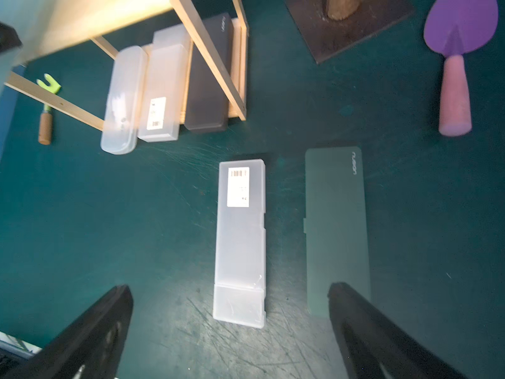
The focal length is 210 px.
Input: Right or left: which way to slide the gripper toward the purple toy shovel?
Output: right
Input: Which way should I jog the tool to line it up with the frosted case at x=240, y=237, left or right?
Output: right
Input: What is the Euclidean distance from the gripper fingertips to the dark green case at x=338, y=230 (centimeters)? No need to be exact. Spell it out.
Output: twenty-three centimetres
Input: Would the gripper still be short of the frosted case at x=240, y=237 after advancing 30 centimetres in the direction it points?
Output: nope
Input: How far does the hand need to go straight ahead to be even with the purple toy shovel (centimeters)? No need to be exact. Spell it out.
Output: twenty-three centimetres
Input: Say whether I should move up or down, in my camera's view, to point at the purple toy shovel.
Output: up
